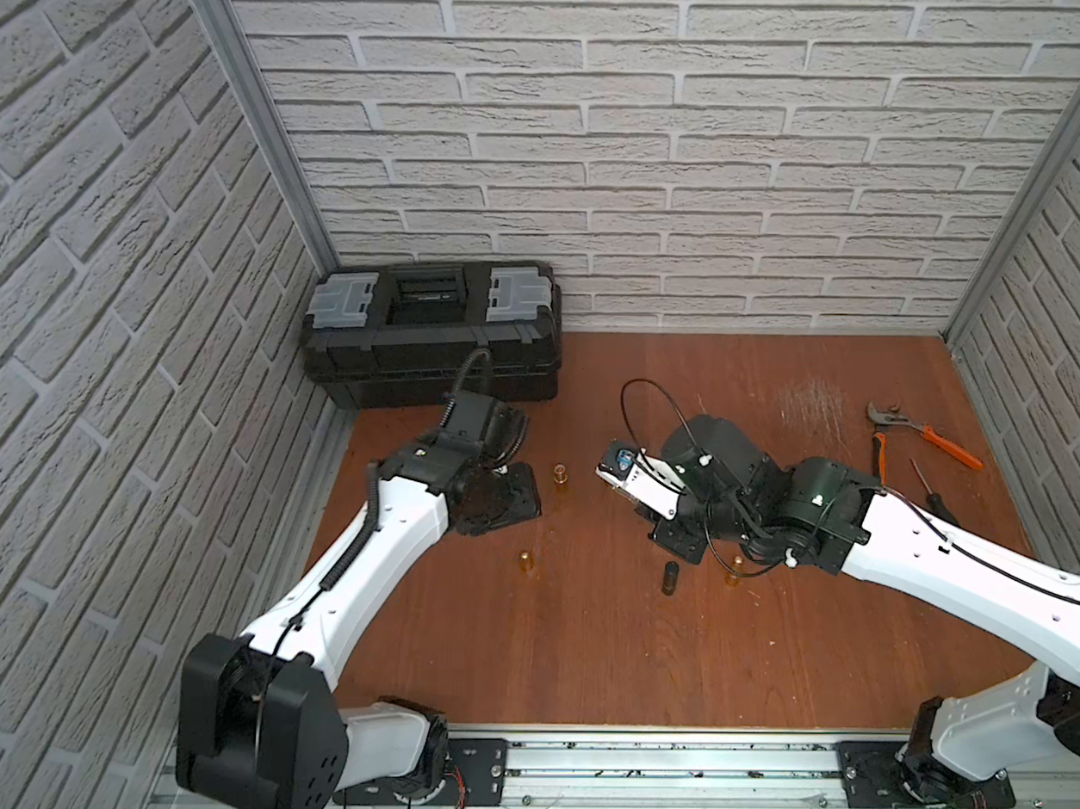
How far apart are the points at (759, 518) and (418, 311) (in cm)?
72.4
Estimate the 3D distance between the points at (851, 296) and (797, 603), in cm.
61.5
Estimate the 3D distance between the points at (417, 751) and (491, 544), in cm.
34.5
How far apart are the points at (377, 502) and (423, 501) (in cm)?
3.7
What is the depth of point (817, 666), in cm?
84.1
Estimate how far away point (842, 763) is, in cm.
76.2
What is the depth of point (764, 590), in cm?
90.6
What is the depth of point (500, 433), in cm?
68.0
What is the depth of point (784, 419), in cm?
110.2
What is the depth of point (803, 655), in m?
0.851
